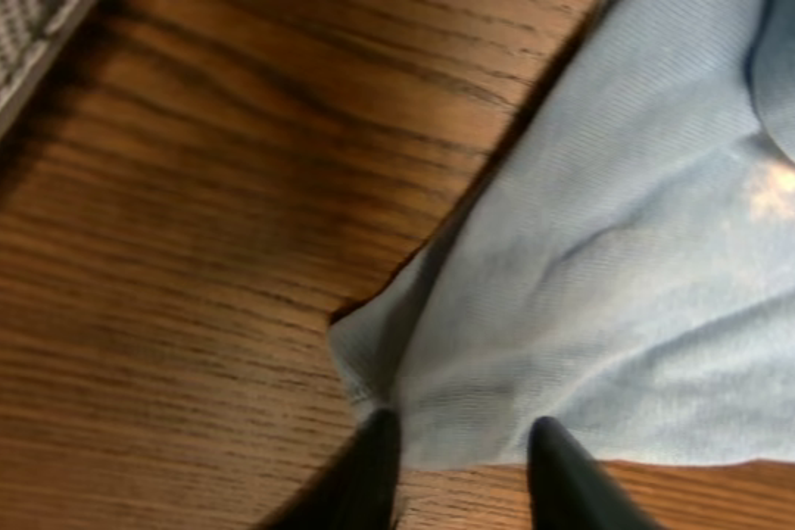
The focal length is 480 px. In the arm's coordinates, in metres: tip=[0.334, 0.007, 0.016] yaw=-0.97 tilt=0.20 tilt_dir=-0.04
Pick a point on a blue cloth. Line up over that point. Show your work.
Blue cloth: pixel (670, 295)
Going straight down, the gripper lands at: (453, 375)
Error right in the picture: about 0.055 m
Error up in the picture: about 0.019 m
Picture right, in the arm's axes = (cos(yaw), sin(yaw)) = (cos(-0.97), sin(-0.97)) = (0.565, -0.825)
Picture up, in the arm's axes = (-sin(yaw), cos(yaw)) = (0.825, 0.565)
Move = error right * picture right + error up * picture up = 0.055 * (0.565, -0.825) + 0.019 * (0.825, 0.565) = (0.047, -0.035) m
New position = tip + move = (0.334, 0.007) + (0.047, -0.035) = (0.381, -0.028) m
Length of the move = sqrt(0.047^2 + (-0.035)^2) = 0.059 m
Lined up to begin with (within 0.02 m)? 0.059 >= 0.02, so no
